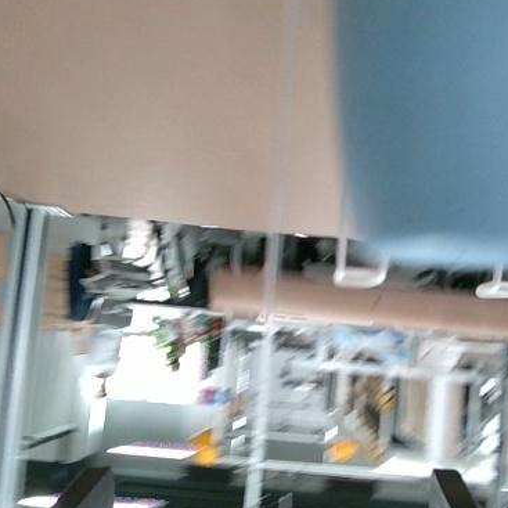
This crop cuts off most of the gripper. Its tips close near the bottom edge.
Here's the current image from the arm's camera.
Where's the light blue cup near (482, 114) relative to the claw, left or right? right
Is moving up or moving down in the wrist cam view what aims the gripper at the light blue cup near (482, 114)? up
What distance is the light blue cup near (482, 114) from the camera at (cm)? 13.4
